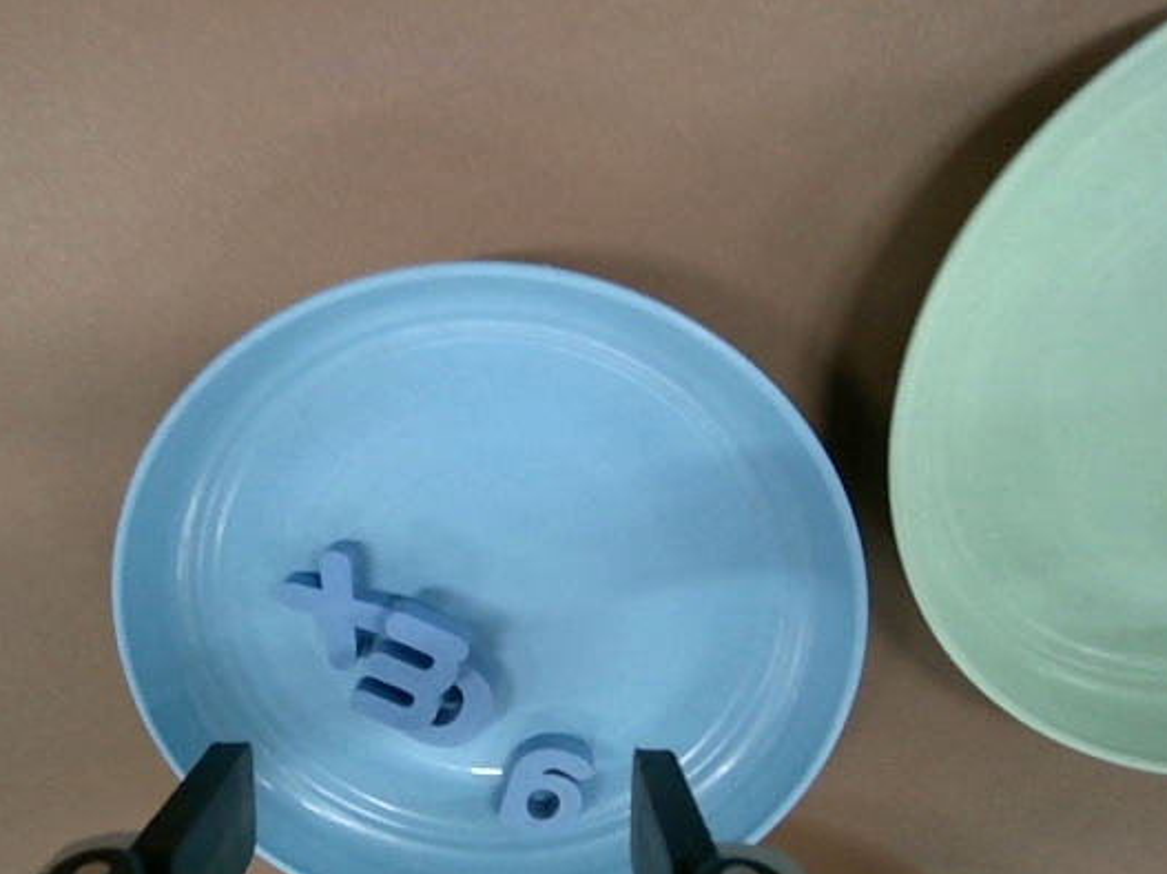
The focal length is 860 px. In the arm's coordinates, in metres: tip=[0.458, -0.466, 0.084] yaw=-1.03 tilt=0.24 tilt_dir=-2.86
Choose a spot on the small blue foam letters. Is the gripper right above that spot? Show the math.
Small blue foam letters: at (410, 669)
Spot straight below the gripper: (478, 603)
Gap right in the image ≈ -0.019 m
Gap up in the image ≈ -0.013 m
Image right, in the arm's axes = (cos(yaw), sin(yaw)) = (cos(-1.03), sin(-1.03)) = (0.515, -0.857)
Image up, in the arm's axes = (-sin(yaw), cos(yaw)) = (0.857, 0.515)
Move = gap right * image right + gap up * image up = -0.019 * (0.515, -0.857) + (-0.013) * (0.857, 0.515) = (-0.021, 0.010) m
New position = tip + move = (0.458, -0.466) + (-0.021, 0.010) = (0.437, -0.456) m
Distance to move = sqrt((-0.021)^2 + 0.010^2) = 0.023 m
Lined up (within 0.02 m)? 0.023 >= 0.02, so no
